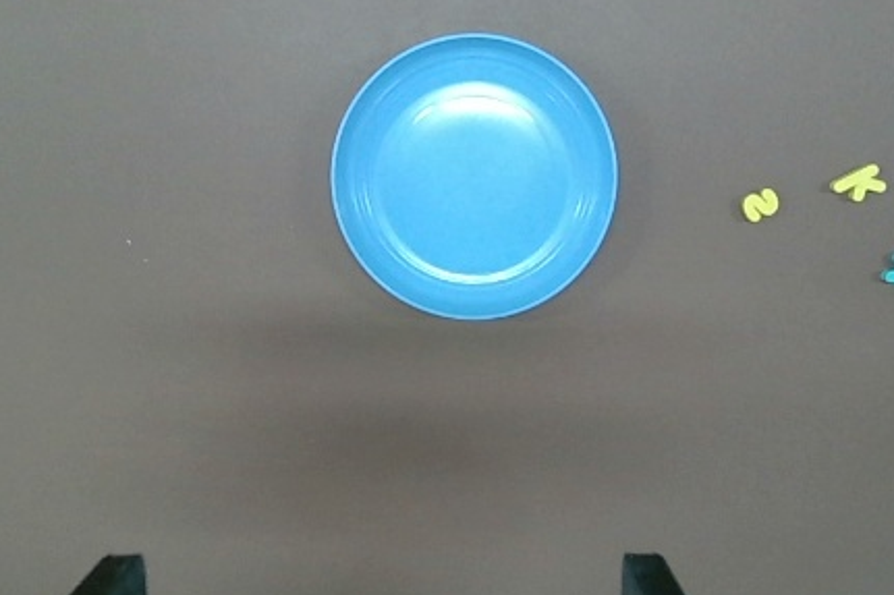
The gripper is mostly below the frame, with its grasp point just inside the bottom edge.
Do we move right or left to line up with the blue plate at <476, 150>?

Right

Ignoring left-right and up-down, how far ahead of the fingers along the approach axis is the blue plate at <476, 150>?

0.415 metres

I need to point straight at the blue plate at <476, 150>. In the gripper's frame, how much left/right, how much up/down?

0.036 metres right, 0.110 metres up

